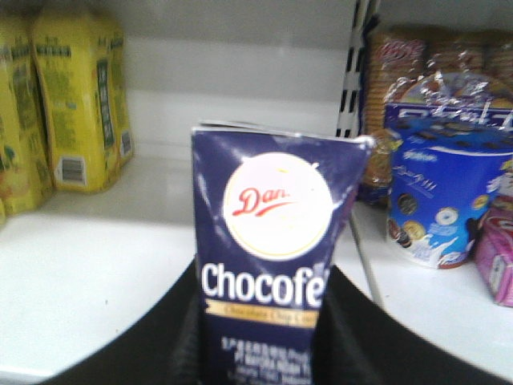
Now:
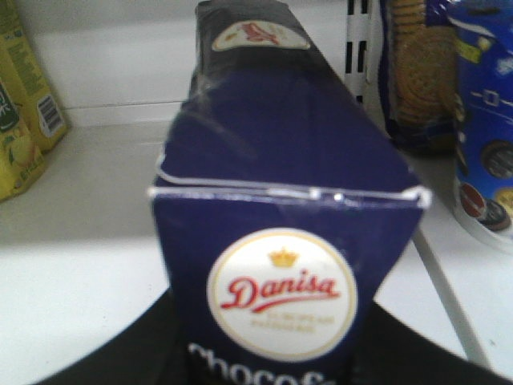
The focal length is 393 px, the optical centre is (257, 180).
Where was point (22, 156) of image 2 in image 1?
[111, 166]
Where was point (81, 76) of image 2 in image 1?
[150, 121]
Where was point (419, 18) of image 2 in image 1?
[380, 123]
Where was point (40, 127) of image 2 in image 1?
[120, 150]
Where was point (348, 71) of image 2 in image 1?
hidden
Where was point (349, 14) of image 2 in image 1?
[339, 111]
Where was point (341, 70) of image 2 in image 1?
hidden
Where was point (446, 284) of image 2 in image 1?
[371, 271]
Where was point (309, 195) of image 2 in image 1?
moved
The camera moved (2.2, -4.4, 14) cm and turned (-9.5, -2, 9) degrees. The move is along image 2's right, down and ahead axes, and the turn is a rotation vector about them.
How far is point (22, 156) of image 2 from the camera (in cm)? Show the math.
Match in image 1: (111, 166)
Lens distortion: small
Corrected for the turn = (111, 166) rotated by (9.5, 2, -9) degrees = (119, 123)
Parallax in x = 119 − 22 = 97 px
Pixels from centre = 119 − 257 = -138 px
Depth = (focal length × move right − pixels from centre × move ahead) / parallax = (393 × 2.2 − (-138) × 14) / 97 = (864.6 − (-1932)) / 97 = 2796.6 / 97 = 28.8 cm
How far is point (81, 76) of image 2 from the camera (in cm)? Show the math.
Match in image 1: (150, 121)
Lens distortion: small
Corrected for the turn = (150, 121) rotated by (9.5, 2, -9) degrees = (148, 70)
Parallax in x = 148 − 81 = 67 px
Pixels from centre = 148 − 257 = -109 px
Depth = (focal length × move right − pixels from centre × move ahead) / parallax = (393 × 2.2 − (-109) × 14) / 67 = (864.6 − (-1526)) / 67 = 2390.6 / 67 = 35.7 cm
